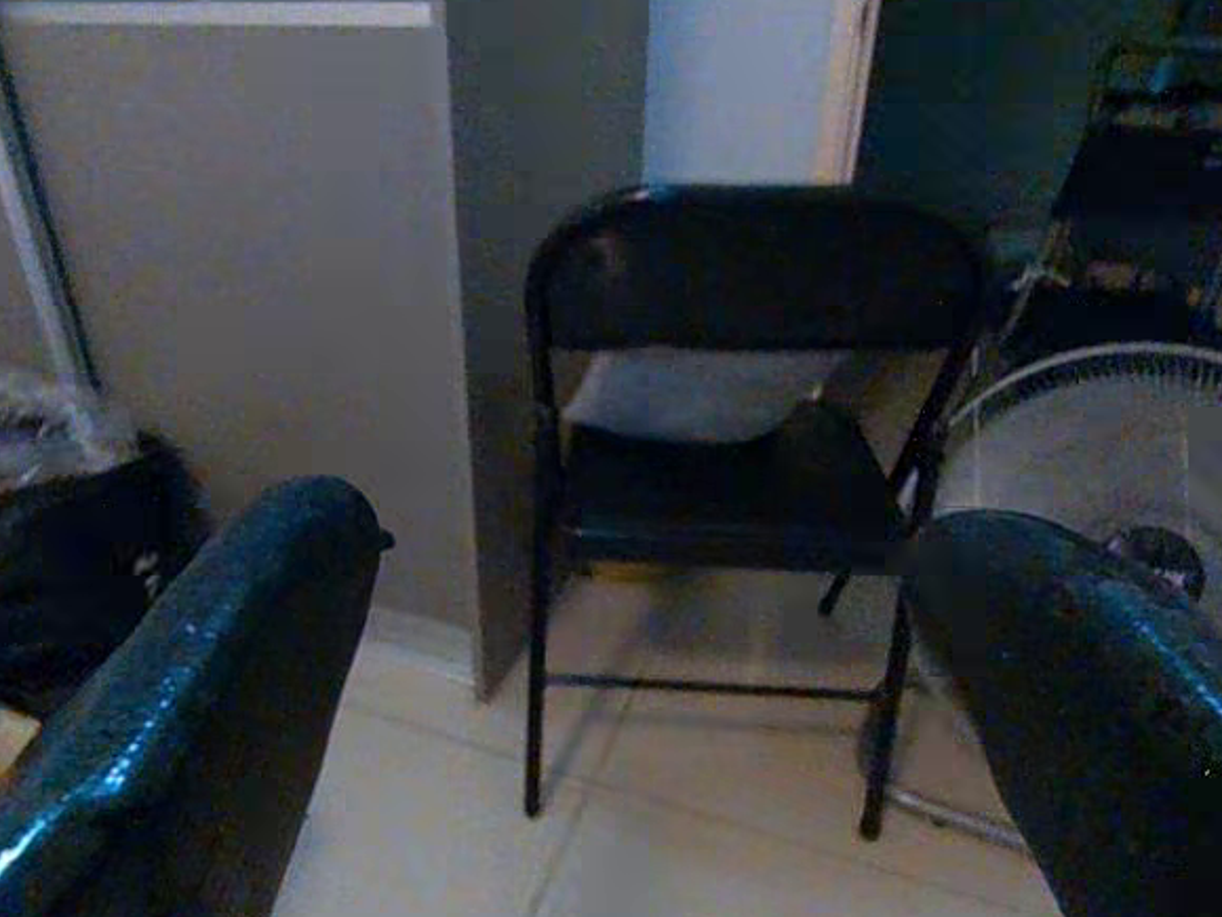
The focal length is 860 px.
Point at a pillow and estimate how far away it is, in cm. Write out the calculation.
Pixel: (673, 395)
Edges: (576, 392), (804, 398)
Apparent size = sqrt((804 - 576)**2 + (398 - 392)**2) = 228 px
Actual size ~ 25.5 cm
Distance from the camera = focal length * actual size / apparent size = 860 * 25.5 / 228 = 96.2 cm
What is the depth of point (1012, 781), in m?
0.083
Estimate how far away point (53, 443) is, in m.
1.080
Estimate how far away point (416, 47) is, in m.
0.834
